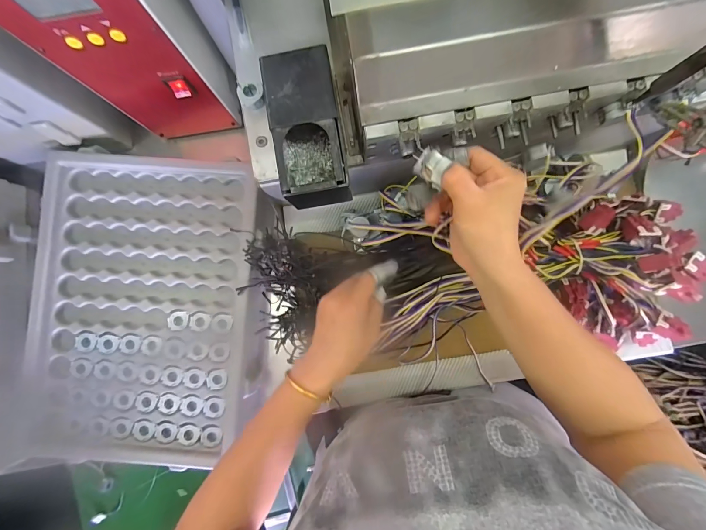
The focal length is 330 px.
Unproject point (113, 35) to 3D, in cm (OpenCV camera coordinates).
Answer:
(-21.1, -20.3, 28.7)

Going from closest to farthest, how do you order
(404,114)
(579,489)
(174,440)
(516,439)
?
(579,489) → (516,439) → (404,114) → (174,440)

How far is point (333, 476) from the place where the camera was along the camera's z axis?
23.1cm

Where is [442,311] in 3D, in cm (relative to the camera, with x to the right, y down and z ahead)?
(10.9, 5.7, 39.8)

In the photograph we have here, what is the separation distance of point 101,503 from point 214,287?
27.87 inches

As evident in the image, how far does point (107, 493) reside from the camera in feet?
2.42

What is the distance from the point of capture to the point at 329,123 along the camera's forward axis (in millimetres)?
253

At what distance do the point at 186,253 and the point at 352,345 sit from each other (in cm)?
27.1

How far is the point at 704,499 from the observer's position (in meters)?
0.21

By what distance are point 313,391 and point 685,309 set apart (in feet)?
2.18

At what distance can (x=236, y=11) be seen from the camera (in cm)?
32.2

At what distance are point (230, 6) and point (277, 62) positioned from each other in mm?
135

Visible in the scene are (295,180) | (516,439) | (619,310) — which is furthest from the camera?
(619,310)

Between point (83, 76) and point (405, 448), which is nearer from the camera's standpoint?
point (405, 448)

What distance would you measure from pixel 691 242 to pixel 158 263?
0.64 meters

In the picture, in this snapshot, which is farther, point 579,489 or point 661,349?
point 661,349

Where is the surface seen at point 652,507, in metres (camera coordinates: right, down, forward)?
(0.195, 0.157, 0.211)

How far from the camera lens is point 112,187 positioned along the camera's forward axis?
0.45 m

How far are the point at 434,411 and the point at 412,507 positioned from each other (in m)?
0.07

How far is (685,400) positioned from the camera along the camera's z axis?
1.776ft

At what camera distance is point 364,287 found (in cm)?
32.5

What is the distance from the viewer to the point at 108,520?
750 mm

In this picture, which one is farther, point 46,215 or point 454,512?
point 46,215
